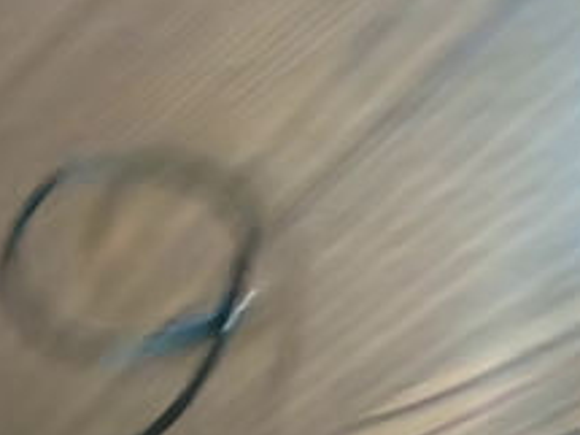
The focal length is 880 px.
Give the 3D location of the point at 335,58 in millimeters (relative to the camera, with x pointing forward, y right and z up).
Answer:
(330, 18, 57)

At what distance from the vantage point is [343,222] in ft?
1.06

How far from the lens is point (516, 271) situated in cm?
29.0

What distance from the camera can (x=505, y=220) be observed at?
293 millimetres

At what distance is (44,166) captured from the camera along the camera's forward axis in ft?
1.32

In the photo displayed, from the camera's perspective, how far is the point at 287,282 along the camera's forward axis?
336 mm

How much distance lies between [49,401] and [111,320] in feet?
0.17

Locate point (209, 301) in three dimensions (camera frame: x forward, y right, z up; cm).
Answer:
(35.5, -3.1, -3.4)

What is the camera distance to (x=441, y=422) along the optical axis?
30.1cm

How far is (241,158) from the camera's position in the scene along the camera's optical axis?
34.9 cm

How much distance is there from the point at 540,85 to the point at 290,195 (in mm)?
102

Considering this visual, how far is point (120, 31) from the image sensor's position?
0.38 meters

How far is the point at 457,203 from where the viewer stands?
0.991ft

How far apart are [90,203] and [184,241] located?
52 millimetres

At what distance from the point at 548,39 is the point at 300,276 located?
0.12 metres

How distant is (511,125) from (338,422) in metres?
0.12

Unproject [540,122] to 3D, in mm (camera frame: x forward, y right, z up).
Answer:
(288, 84, 31)

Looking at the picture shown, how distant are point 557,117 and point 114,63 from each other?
0.19m
